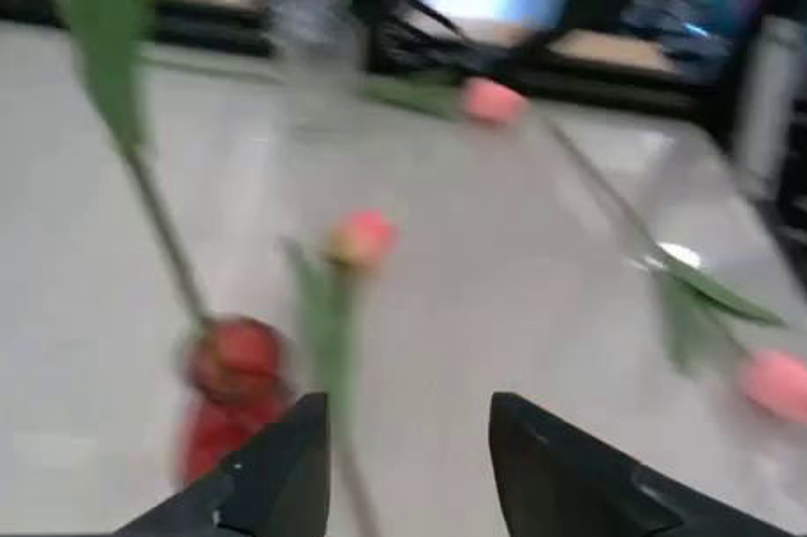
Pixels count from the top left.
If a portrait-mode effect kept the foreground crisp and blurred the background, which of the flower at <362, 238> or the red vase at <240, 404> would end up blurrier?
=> The flower.
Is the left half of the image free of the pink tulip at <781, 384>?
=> Yes.
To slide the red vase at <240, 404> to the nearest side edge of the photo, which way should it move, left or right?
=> Left.
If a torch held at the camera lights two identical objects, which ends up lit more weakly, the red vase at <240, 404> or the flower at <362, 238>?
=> The flower.
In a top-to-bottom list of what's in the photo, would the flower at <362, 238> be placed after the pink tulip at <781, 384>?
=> No.
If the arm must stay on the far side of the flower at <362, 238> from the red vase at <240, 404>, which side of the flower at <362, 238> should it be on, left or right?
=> Right.
